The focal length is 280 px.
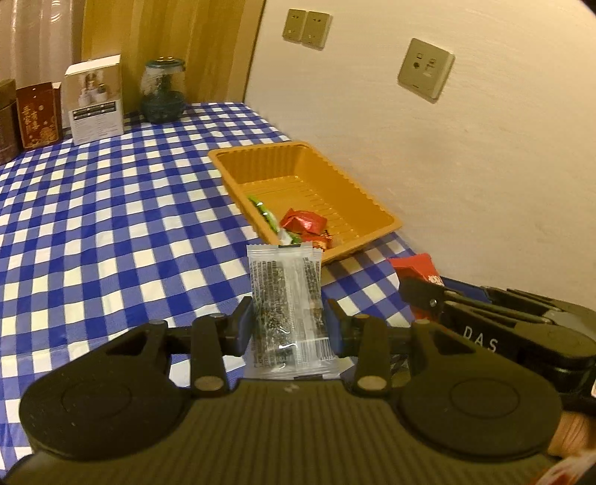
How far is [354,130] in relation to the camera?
0.511 meters

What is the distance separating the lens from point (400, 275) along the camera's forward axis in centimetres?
19.2

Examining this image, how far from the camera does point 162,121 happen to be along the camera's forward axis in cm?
61.0

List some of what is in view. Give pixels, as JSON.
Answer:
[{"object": "clear snack packet", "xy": [287, 298]}]

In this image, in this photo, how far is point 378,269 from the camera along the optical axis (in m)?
0.412

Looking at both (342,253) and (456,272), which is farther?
(456,272)

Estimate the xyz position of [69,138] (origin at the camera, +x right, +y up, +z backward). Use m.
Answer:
(-0.554, 0.244, -0.502)

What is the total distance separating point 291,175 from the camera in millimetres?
550

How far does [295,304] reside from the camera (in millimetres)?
145

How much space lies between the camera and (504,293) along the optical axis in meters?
0.147

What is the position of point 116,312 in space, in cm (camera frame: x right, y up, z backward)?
(-20.1, -8.8, -26.9)

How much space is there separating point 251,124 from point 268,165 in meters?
0.261

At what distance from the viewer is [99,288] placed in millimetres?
283

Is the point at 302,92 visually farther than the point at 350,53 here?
Yes

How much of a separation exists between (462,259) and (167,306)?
1.422ft

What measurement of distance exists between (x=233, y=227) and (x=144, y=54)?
0.564 m

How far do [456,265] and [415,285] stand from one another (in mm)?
296

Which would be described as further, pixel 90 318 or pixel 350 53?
pixel 350 53
